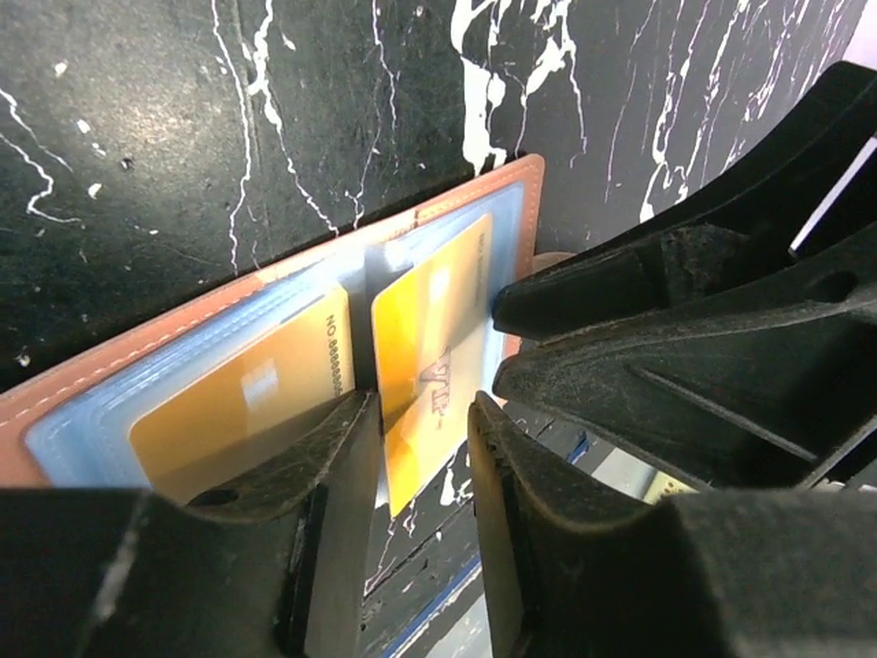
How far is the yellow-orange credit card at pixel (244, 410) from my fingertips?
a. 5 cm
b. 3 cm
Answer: a
